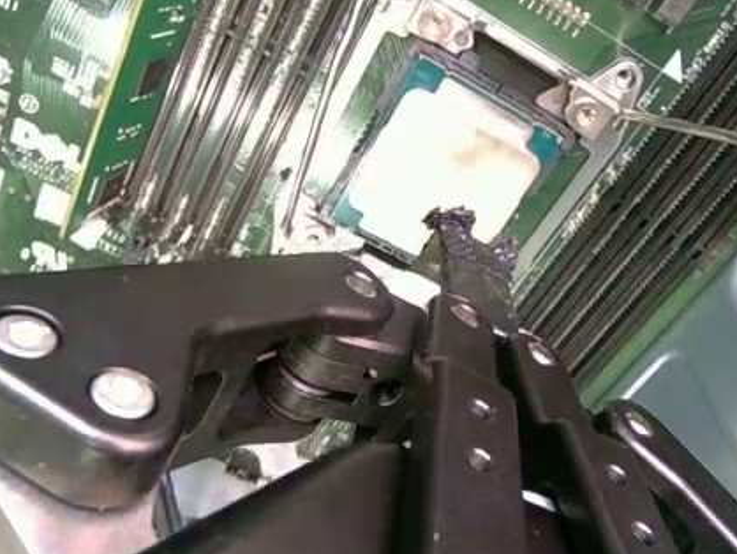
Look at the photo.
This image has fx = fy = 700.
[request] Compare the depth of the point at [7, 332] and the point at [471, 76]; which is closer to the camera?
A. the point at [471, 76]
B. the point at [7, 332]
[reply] B
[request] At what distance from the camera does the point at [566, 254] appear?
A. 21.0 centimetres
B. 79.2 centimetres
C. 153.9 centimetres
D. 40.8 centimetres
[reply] A
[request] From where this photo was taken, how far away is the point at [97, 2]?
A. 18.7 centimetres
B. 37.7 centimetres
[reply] A
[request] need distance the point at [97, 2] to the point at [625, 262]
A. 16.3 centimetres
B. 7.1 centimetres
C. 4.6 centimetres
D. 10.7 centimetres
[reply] A
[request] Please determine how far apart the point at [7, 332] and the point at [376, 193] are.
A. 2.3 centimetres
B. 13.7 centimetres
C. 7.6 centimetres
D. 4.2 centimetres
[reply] B
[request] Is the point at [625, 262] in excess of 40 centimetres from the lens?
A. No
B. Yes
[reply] A
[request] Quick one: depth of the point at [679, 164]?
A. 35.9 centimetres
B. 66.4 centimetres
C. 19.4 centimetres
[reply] C
